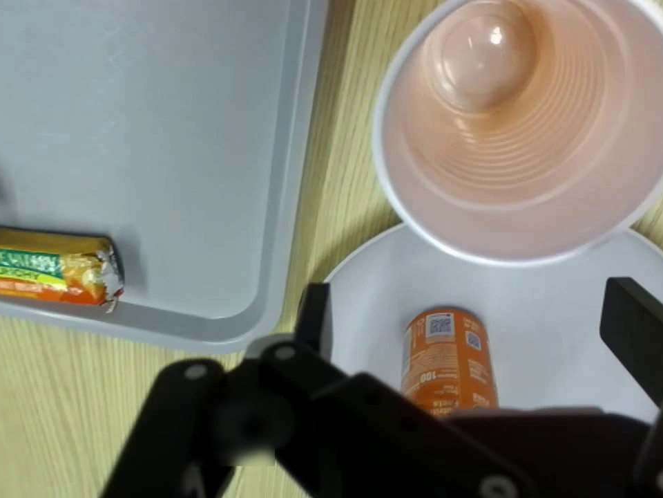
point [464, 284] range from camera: 32 centimeters
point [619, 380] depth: 34 centimeters
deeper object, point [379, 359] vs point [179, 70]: point [379, 359]
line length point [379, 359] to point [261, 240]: 12 centimeters
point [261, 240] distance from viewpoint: 32 centimeters
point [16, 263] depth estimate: 32 centimeters
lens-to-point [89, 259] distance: 32 centimeters
